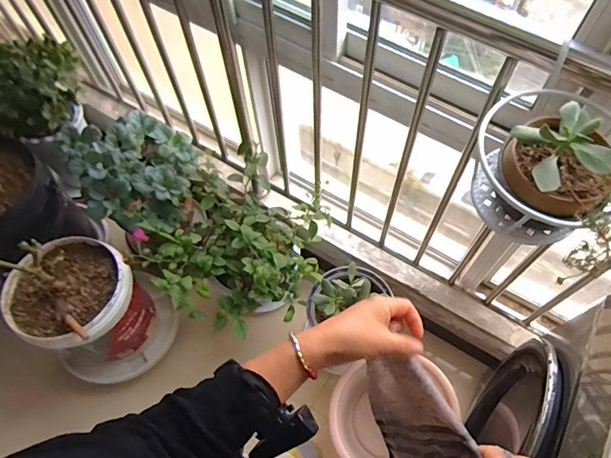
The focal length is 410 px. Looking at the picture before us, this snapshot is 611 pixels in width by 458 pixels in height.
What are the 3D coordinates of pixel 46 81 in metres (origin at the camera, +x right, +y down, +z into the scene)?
(-0.807, -0.463, 1.430)

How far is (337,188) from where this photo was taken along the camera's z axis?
3.872 ft

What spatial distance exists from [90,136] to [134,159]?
0.211m

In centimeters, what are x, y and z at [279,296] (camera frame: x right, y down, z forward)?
(-7.1, 20.5, 123.2)

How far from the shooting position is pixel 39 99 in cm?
141.2

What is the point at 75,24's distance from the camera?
1.443 metres

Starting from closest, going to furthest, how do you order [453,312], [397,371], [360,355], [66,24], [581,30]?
[360,355], [397,371], [581,30], [453,312], [66,24]

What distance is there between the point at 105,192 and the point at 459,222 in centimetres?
104.0

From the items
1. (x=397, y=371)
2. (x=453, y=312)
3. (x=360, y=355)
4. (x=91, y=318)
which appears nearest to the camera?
(x=360, y=355)

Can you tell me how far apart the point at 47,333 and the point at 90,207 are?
1.202 ft

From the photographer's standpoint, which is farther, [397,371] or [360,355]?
[397,371]

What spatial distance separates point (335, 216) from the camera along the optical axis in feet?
3.991

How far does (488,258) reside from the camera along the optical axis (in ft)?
3.687

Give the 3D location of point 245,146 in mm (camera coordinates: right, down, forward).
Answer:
(-170, -243, 1273)

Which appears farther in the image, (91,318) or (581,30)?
(91,318)

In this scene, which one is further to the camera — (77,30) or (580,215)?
(77,30)

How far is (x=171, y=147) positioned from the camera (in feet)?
4.512

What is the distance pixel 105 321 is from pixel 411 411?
92.2cm

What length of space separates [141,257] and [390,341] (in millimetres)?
881

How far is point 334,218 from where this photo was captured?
121.6 cm

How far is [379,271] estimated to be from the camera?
131.3 cm

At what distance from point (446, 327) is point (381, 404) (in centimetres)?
84.9

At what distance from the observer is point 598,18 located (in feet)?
1.947
